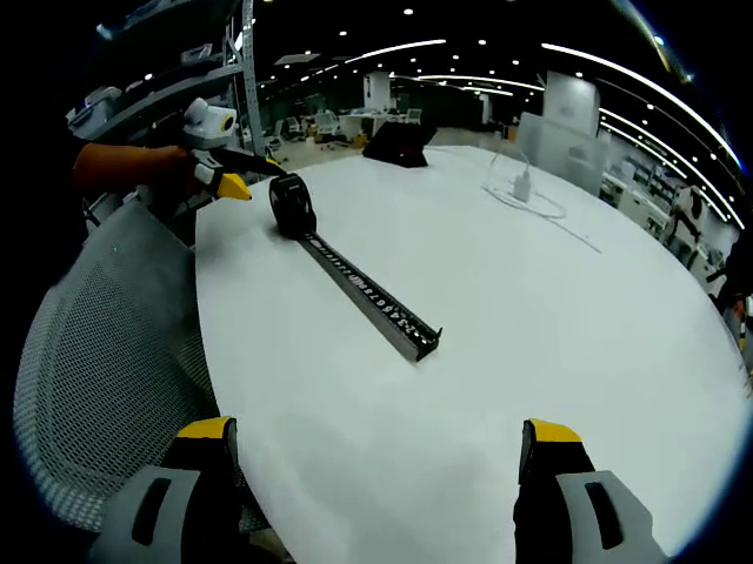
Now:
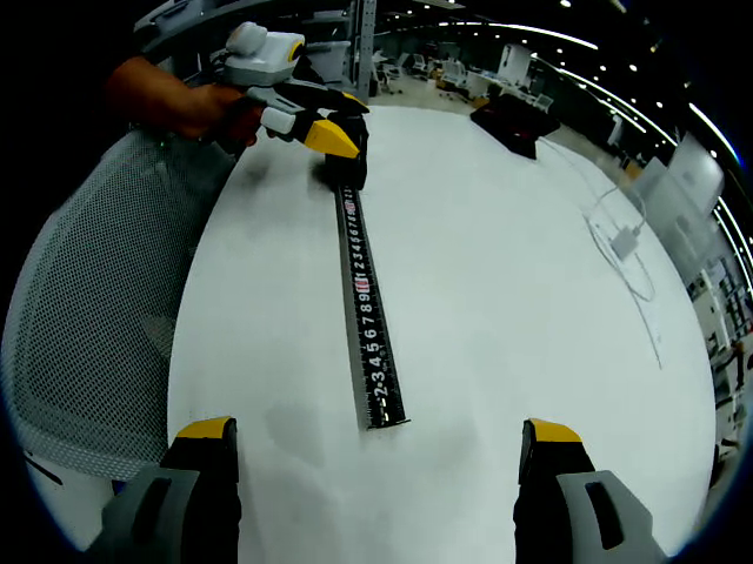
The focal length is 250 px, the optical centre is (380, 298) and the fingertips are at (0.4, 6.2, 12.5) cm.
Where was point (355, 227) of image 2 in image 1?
[328, 253]
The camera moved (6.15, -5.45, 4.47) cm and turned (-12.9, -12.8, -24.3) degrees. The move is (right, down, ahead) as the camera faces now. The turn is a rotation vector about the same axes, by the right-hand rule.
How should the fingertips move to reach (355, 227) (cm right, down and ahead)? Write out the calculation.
Same point in image 1: (328, 253)
Lens distortion: small
Without the rotation = (328, 253) rotated by (12.9, 12.8, 24.3) degrees = (418, 187)
Parallax in x = 418 − 355 = 63 px
Pixels from centre = 418 − 380 = 38 px
Depth = (focal length × move right − pixels from centre × move ahead) / parallax = (250 × 6.15 − 38 × 4.47) / 63 = (1537.5 − 169.86) / 63 = 1367.64 / 63 = 21.7 cm
Right of the camera ≈ -2.2 cm
Down from the camera ≈ -6.4 cm
From the fingertips = (right, down, depth) − fingertips = (-2.2, -6.4, 21.7) − (0.4, 6.2, 12.5) = (-2.6, -12.6, 9.2) cm
Would closing now pinch that exact spot? no
